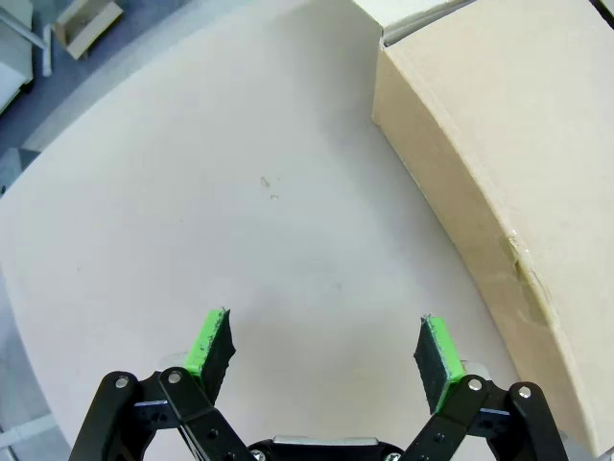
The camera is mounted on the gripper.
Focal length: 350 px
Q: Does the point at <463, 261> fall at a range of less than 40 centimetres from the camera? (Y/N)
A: Y
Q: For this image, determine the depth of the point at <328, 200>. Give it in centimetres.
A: About 24.2 centimetres.
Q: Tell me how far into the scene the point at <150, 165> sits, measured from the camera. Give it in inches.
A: The camera is 10.5 inches from the point at <150, 165>.
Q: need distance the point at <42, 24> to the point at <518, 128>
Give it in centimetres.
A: They're about 250.3 centimetres apart.
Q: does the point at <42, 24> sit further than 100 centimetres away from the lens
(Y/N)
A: Y
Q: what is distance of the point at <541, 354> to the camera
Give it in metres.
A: The point at <541, 354> sits about 0.147 metres away.
